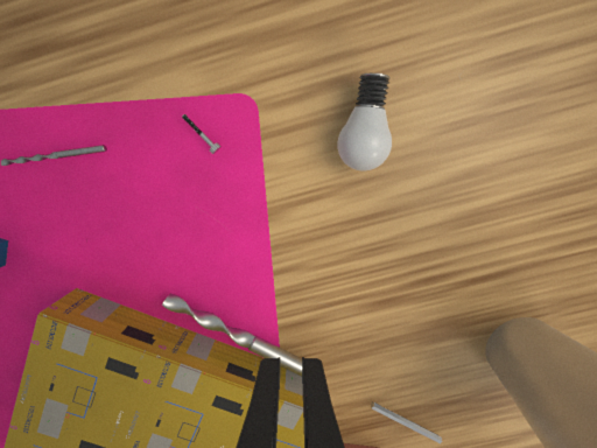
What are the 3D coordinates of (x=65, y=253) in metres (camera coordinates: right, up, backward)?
(-0.158, -0.020, -0.213)

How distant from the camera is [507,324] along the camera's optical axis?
0.22 meters

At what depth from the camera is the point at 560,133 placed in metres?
0.19

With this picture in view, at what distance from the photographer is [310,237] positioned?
0.691 ft

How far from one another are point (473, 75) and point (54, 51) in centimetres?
24.6

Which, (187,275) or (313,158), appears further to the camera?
(187,275)

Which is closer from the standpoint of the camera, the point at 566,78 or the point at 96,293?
the point at 566,78

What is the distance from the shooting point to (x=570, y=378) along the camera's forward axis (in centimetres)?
16.7

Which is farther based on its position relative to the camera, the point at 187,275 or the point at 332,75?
the point at 187,275

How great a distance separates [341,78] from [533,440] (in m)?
0.32

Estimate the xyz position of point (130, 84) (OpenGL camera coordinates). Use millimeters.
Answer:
(-100, 83, -186)

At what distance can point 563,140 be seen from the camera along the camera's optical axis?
194mm

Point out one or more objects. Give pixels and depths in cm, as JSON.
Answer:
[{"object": "cup", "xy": [547, 380], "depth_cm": 17.5}, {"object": "bolt", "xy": [203, 135], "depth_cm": 18.8}, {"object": "book", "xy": [137, 383], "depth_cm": 20.0}, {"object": "bulb", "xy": [367, 126], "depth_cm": 16.6}]

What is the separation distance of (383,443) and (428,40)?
0.29 metres

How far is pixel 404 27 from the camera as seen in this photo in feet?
0.59

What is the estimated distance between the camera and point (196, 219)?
0.21 m

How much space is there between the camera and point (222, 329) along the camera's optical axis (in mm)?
218

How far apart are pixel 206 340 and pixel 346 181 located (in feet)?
0.49
